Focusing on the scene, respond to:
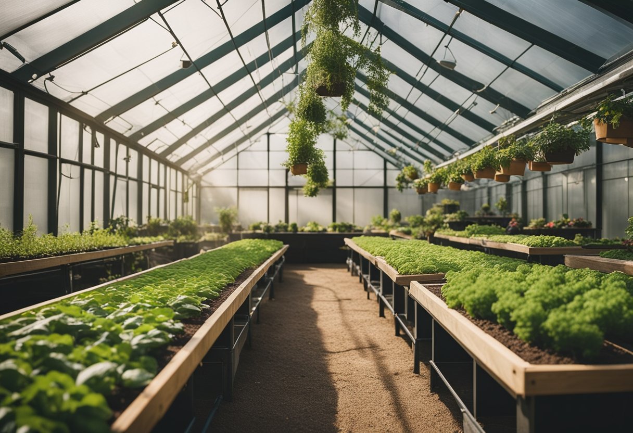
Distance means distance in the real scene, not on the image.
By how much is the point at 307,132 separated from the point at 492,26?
122 inches

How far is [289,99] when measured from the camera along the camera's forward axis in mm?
13695

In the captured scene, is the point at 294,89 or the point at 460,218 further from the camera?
the point at 294,89

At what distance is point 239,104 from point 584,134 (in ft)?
28.7

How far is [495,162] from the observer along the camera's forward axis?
17.9 feet

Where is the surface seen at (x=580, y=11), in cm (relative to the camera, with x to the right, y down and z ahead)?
(301, -234, 450)

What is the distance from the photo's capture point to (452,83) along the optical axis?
316 inches

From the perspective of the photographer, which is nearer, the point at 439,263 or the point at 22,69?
the point at 439,263

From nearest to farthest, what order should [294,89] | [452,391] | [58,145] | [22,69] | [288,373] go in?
[452,391]
[288,373]
[22,69]
[58,145]
[294,89]

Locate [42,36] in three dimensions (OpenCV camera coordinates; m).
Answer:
(-3.52, -2.31, 5.06)

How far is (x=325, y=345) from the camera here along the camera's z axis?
4.35 meters

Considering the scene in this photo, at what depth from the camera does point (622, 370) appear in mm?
1447

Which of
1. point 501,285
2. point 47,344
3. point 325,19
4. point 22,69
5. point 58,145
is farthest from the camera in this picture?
point 58,145

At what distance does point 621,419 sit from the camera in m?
1.60

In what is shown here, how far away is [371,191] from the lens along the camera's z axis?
55.5 feet

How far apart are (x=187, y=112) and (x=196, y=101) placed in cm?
52

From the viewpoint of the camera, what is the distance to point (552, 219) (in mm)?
11273

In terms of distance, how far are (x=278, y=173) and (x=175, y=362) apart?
15604 mm

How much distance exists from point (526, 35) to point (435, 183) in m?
3.43

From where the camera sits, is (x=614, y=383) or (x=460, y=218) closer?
(x=614, y=383)

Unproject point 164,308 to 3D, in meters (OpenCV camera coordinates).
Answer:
(-0.77, 0.47, 2.01)

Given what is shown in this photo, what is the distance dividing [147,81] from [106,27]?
208cm

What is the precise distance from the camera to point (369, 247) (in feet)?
20.1
